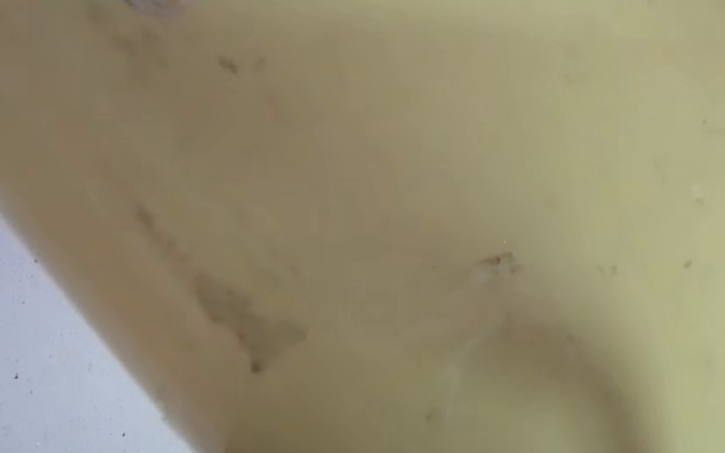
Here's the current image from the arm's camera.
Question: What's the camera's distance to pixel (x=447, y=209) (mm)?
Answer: Depth: 97 millimeters.

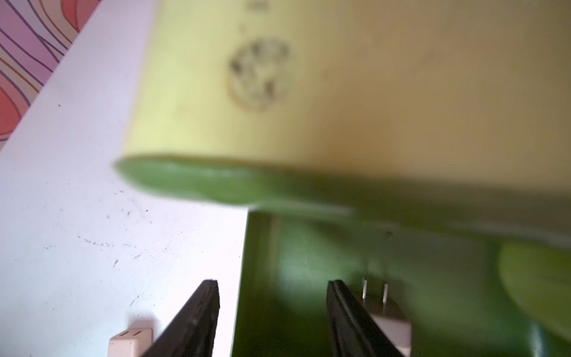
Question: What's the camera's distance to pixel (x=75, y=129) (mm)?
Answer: Depth: 327 millimeters.

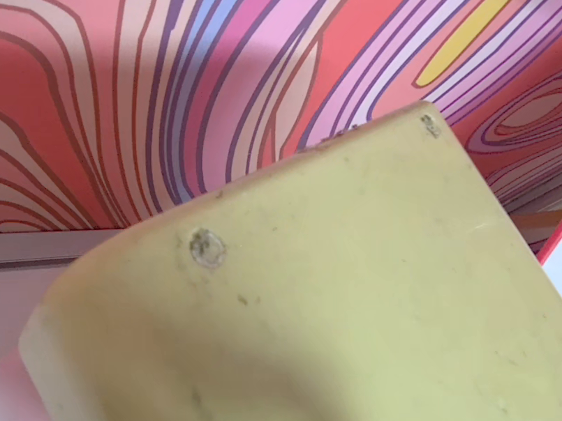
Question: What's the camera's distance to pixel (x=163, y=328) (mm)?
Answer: Depth: 94 millimeters.

